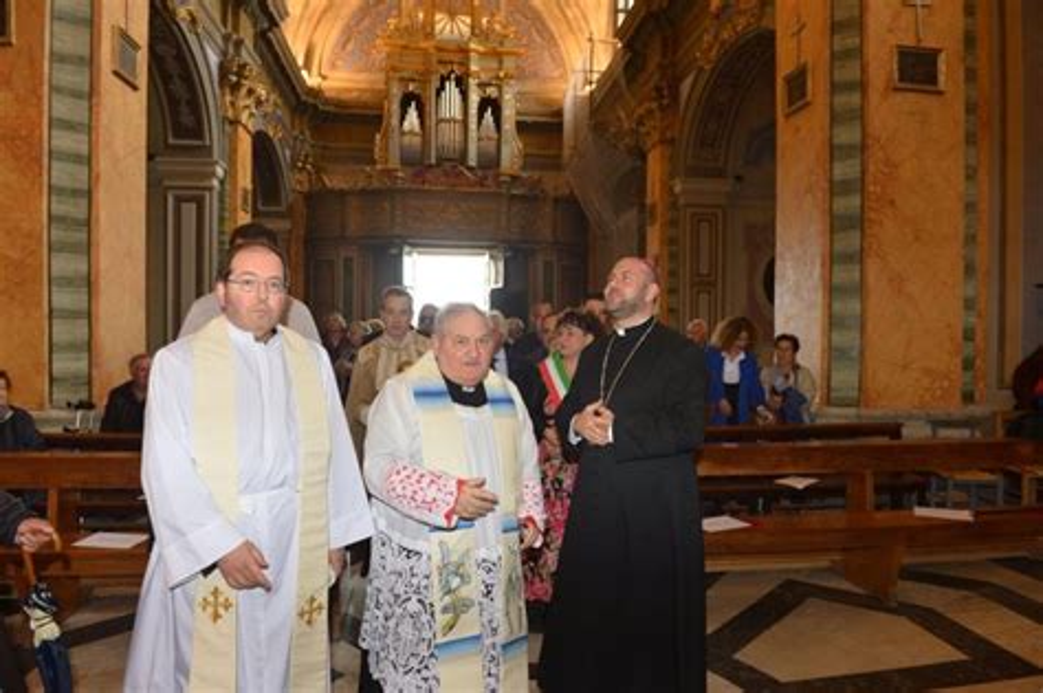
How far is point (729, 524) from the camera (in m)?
4.762
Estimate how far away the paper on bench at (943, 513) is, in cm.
500.8
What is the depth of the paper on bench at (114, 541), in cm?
428.5
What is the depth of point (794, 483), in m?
5.590
